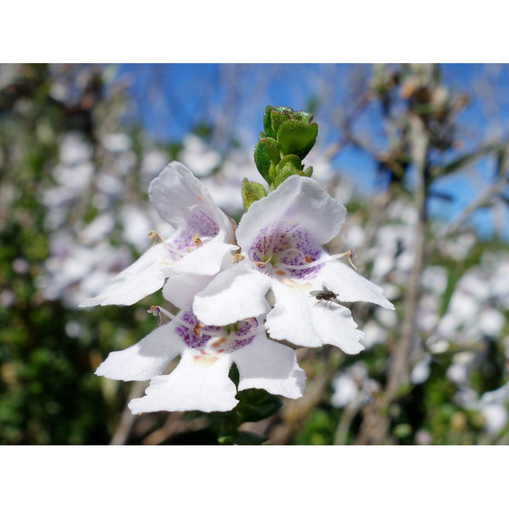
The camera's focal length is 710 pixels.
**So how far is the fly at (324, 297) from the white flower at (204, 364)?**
Around 1.4 cm.

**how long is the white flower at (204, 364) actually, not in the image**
Roughly 2.0 cm at its longest.

